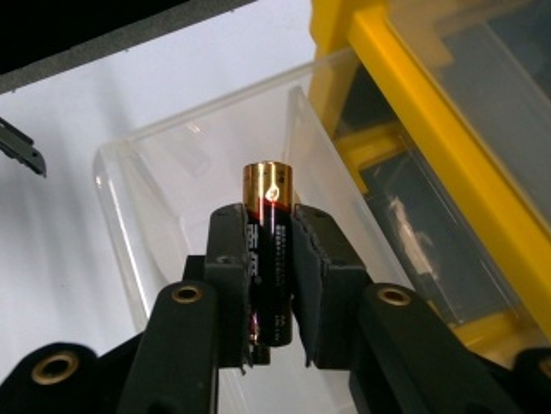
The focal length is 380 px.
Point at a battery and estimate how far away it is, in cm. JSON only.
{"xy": [267, 176], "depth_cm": 10.6}
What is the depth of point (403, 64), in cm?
11.5
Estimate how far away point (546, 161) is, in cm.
8.7
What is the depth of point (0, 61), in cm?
102.7
